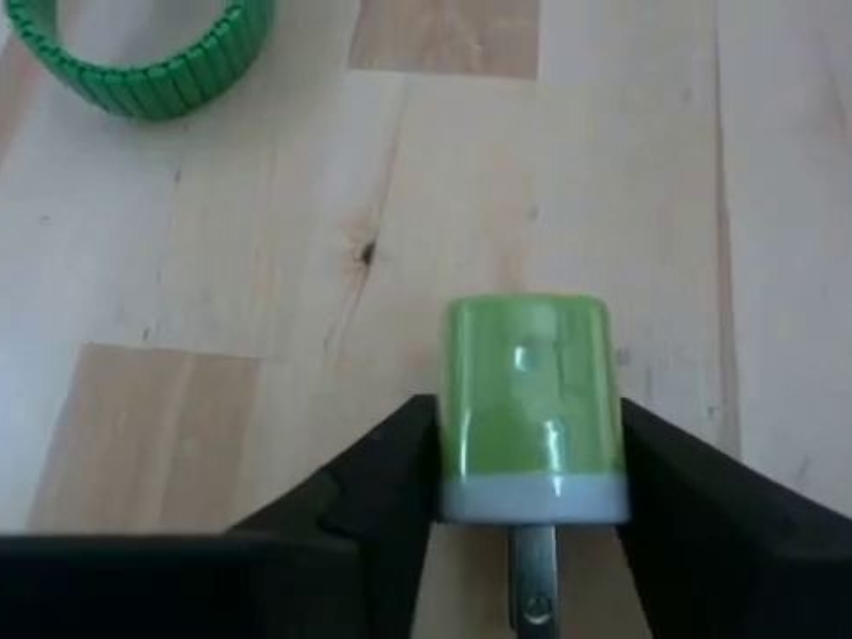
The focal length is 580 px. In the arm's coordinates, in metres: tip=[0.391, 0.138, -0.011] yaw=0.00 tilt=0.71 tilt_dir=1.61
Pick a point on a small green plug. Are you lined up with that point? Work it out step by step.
Small green plug: pixel (528, 400)
Where the gripper would land if it went straight down: (522, 420)
Error right in the picture ≈ -0.001 m
Error up in the picture ≈ -0.001 m
Picture right, in the arm's axes = (cos(yaw), sin(yaw)) = (cos(0.00), sin(0.00)) = (1.000, 0.000)
Picture up, in the arm's axes = (-sin(yaw), cos(yaw)) = (0.000, 1.000)
Move = error right × picture right + error up × picture up = -0.001 × (1.000, 0.000) + (-0.001) × (0.000, 1.000) = (-0.001, -0.001) m
Goal = tip + move = (0.391, 0.138) + (-0.001, -0.001) = (0.390, 0.137) m
Distance to move = √((-0.001)² + (-0.001)²) = 0.001 m
Lined up (within 0.02 m)? 0.001 < 0.02, so yes
